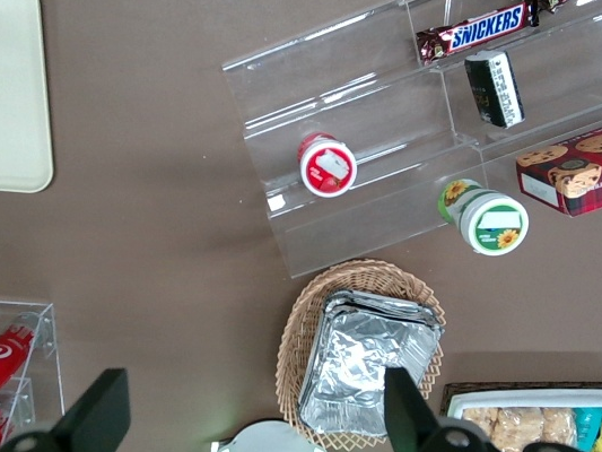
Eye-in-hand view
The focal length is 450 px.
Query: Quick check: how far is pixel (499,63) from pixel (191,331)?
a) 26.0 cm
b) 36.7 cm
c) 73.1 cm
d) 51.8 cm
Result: d
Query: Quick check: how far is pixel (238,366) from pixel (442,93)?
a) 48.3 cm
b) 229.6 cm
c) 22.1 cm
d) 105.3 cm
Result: a
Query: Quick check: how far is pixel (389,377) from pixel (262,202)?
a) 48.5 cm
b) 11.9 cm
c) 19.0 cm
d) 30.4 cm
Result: a
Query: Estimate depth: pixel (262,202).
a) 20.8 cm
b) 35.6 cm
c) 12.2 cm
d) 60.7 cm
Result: d
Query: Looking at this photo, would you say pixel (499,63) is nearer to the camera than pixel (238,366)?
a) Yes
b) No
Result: a
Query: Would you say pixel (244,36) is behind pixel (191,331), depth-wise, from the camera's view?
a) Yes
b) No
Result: b
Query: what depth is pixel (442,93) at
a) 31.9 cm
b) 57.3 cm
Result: b
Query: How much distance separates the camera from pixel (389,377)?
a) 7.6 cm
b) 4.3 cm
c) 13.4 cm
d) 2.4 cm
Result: c
